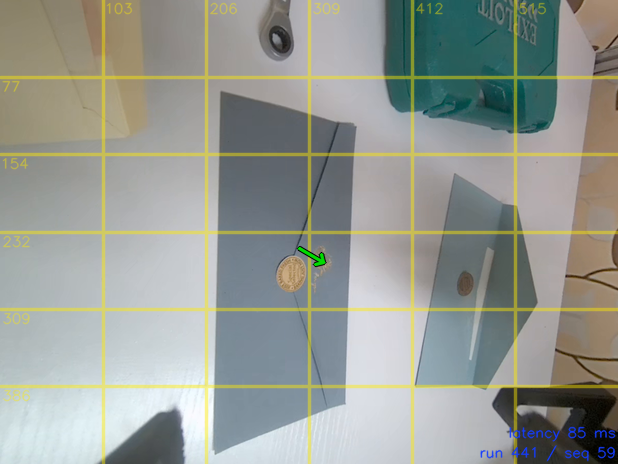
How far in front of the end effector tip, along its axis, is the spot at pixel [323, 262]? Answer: About 6.8 in, forward only.
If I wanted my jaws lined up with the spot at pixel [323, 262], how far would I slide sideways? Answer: Estimate: 0.8 in to the left.
